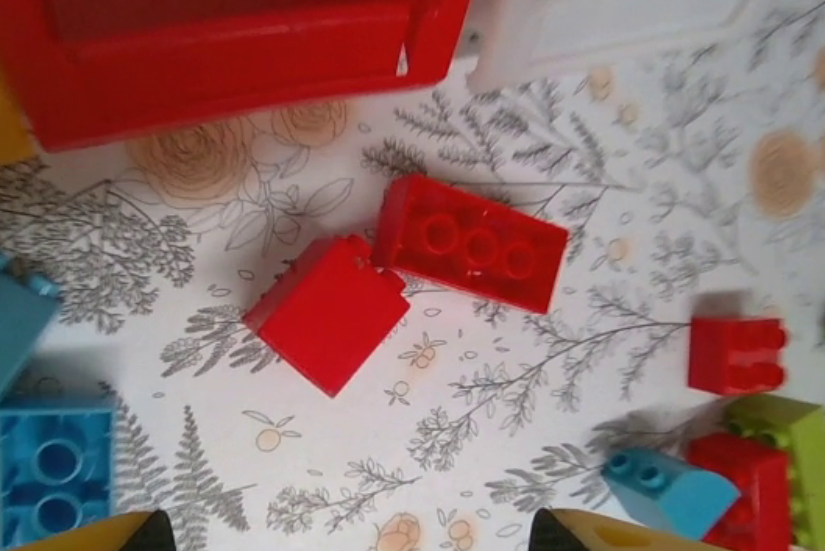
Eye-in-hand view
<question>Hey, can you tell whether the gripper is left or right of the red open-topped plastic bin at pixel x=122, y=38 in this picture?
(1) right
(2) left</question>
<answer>1</answer>
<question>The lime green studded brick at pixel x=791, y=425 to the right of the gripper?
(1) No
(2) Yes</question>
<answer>2</answer>
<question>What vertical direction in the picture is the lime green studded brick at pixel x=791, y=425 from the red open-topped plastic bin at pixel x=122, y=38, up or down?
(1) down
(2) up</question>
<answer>1</answer>
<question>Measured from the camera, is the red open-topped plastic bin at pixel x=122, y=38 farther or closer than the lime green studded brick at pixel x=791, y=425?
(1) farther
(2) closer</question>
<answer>2</answer>
